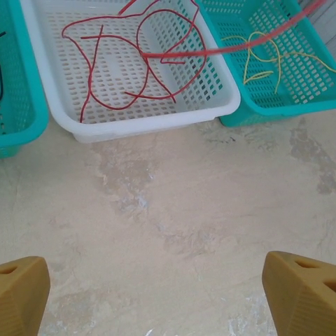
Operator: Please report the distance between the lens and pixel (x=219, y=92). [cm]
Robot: About 41.7 centimeters from the camera.
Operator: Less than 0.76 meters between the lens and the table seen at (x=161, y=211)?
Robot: yes
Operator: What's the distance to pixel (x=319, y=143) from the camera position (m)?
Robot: Approximately 0.595 meters.
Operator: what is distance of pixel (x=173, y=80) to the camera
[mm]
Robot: The depth is 490 millimeters.
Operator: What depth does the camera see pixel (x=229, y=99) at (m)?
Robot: 0.399 meters from the camera.
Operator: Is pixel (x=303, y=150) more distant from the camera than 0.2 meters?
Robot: yes
